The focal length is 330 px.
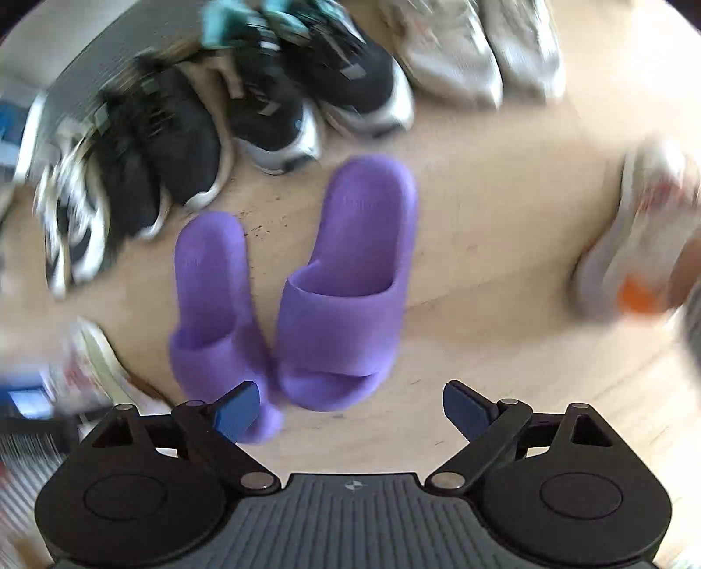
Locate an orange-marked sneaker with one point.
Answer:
(635, 244)

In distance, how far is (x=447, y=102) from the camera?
0.287 m

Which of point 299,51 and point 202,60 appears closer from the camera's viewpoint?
point 299,51

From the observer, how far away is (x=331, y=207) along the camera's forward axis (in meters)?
0.287

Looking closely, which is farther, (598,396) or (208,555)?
(598,396)

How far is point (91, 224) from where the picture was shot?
1.017ft

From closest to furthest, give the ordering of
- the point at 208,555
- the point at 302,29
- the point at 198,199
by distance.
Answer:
the point at 208,555
the point at 302,29
the point at 198,199

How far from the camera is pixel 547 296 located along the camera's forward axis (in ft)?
0.909

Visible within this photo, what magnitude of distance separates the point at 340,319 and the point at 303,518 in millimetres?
203

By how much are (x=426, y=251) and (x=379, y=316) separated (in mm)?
87

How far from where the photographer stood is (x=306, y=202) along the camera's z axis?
31.3cm

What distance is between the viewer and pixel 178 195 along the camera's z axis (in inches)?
11.51

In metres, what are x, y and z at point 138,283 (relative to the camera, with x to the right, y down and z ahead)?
(-0.288, -0.022, 0.352)

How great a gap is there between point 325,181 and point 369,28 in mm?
225

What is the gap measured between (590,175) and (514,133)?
0.098 m

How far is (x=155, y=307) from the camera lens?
13.69 inches

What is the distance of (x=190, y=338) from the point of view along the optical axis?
307 mm

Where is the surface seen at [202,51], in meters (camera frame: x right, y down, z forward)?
(-0.221, -0.355, 0.313)
